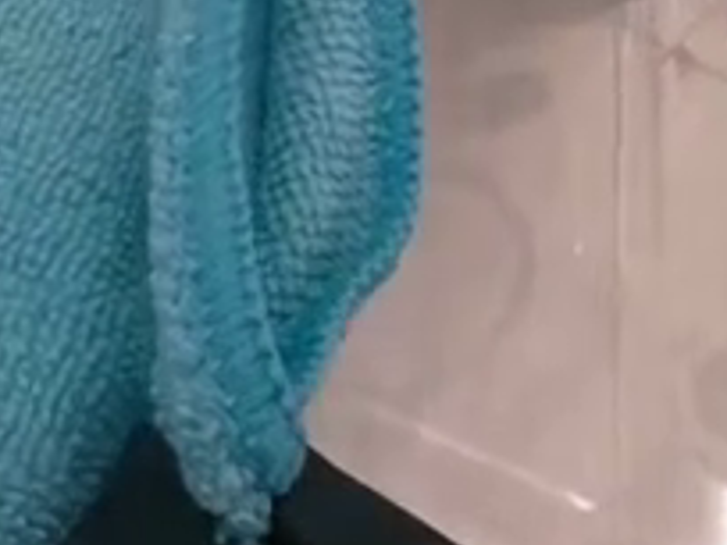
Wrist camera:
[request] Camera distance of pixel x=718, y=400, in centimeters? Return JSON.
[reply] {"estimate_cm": 18.2}
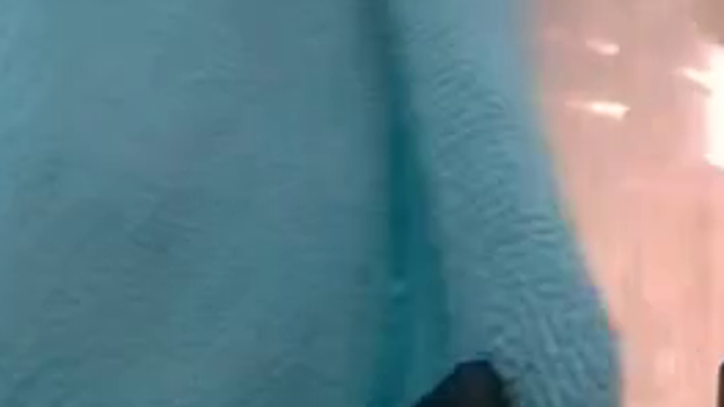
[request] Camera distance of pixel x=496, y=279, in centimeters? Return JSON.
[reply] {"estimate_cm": 11.1}
